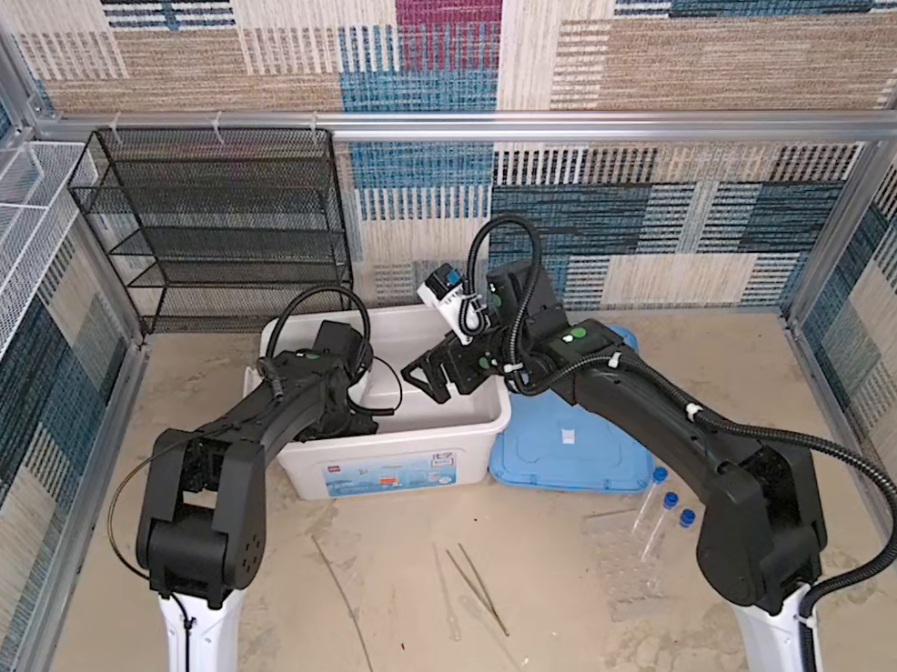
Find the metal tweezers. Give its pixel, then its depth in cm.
(488, 602), 90.1 cm
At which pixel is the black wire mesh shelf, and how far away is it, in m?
(194, 221), 1.109 m
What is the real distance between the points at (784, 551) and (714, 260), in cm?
76.6
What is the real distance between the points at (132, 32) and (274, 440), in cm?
59.2
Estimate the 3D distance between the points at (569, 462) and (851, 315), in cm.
54.1
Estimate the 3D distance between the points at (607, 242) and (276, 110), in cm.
57.2
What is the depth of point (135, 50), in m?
0.90
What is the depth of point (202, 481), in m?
0.61
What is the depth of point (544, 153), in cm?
104.3
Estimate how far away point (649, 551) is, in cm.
90.7
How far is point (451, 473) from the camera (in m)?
0.97
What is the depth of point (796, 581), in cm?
59.5
